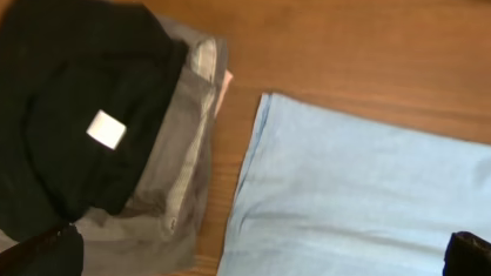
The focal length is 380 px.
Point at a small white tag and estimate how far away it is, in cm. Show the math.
Pixel: (106, 130)
Edges: (93, 121), (120, 139)
Size in pixels = √((120 − 93)² + (139 − 121)²) = 32 px
Real size ≈ 3.1 cm
Distance = focal length × real size ÷ size in pixels = 380 × 3.1 ÷ 32 = 36.8 cm
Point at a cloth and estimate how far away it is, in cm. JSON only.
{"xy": [82, 58], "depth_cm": 35.8}
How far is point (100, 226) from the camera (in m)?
0.364
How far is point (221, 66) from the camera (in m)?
0.431
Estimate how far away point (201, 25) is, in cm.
51.1
